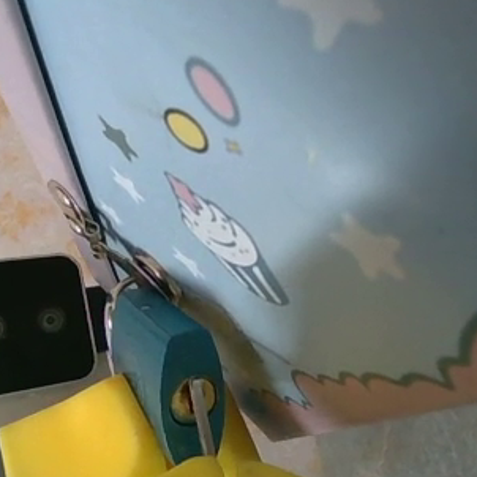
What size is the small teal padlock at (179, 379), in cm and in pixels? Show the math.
Real span ≈ 3.4 cm
Endpoints: (122, 286), (219, 445)
Span in the image = √((219 − 122)² + (445 − 286)²) = 186 px
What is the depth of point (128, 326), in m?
0.110
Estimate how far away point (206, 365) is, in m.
0.099
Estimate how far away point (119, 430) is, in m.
0.107
